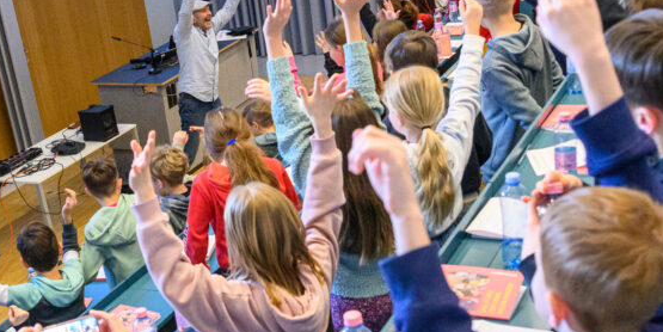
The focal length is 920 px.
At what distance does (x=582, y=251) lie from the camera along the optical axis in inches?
47.7

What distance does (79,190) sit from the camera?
24.4 ft

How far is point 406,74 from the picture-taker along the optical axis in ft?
9.16

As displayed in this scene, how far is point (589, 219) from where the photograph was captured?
1219mm

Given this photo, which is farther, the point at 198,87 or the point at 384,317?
the point at 198,87

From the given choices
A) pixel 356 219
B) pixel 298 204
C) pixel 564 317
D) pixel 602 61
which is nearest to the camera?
pixel 564 317

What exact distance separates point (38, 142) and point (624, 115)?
6.82m

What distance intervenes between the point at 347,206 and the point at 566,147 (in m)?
0.78

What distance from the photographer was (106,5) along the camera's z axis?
912 cm

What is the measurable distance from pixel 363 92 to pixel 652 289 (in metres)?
2.56

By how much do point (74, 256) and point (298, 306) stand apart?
1.79 m

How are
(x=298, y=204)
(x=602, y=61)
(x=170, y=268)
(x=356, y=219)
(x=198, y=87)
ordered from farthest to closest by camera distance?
1. (x=198, y=87)
2. (x=298, y=204)
3. (x=356, y=219)
4. (x=170, y=268)
5. (x=602, y=61)

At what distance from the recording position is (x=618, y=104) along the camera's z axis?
1608mm

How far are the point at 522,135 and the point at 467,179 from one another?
0.25 metres

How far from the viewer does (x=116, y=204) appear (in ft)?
12.8

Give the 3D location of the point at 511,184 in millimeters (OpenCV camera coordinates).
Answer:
(550, 60, 2885)

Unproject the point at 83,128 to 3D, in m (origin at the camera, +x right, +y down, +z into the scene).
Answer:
(-1.94, -0.29, 7.05)

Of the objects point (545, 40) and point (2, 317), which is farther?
point (2, 317)

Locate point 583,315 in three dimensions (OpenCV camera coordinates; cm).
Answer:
(33, 20, 124)

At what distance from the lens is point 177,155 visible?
11.9 ft

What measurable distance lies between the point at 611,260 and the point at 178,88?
20.2ft

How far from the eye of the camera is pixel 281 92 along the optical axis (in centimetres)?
335
